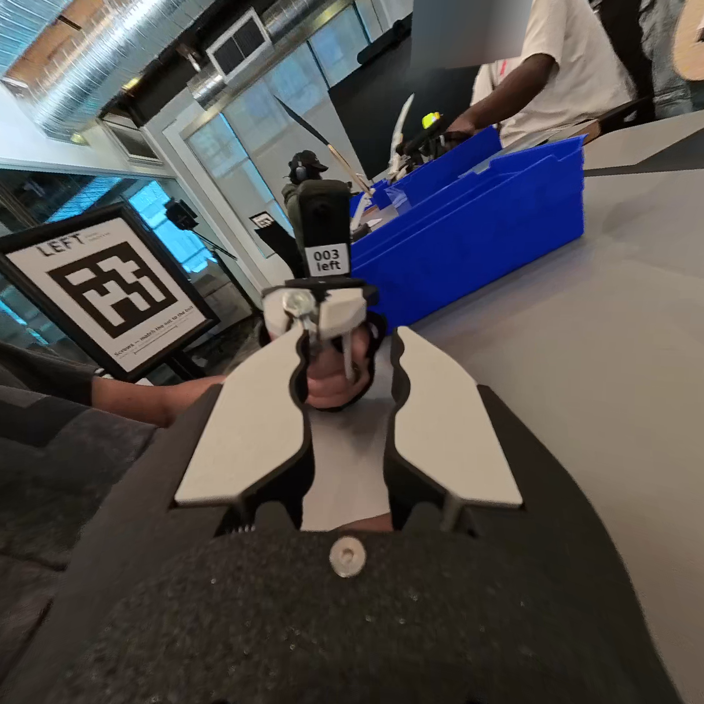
<question>Which is closer: the spot at pixel (x=230, y=442), the spot at pixel (x=282, y=360)?
A: the spot at pixel (x=230, y=442)
B: the spot at pixel (x=282, y=360)</question>
<answer>A</answer>
<question>Based on this photo, what's the distance between the spot at pixel (x=638, y=271) and the spot at pixel (x=282, y=360)?
A: 17.9cm
B: 10.0cm
C: 5.6cm
D: 32.0cm</question>
<answer>D</answer>
<question>distance from camera to the spot at pixel (x=134, y=123)?
A: 240.5cm
B: 387.7cm</question>
<answer>B</answer>
<question>Which is farther away in this picture, the spot at pixel (x=234, y=71) or the spot at pixel (x=236, y=392)?
A: the spot at pixel (x=234, y=71)
B: the spot at pixel (x=236, y=392)</question>
<answer>A</answer>
<question>Of the spot at pixel (x=638, y=271) and the spot at pixel (x=73, y=144), which one is farther from the camera?
A: the spot at pixel (x=638, y=271)
B: the spot at pixel (x=73, y=144)</question>
<answer>B</answer>
<question>Give an estimate of the distance between the spot at pixel (x=234, y=71) and the spot at pixel (x=236, y=392).
A: 476.3cm
B: 248.4cm</question>
<answer>A</answer>
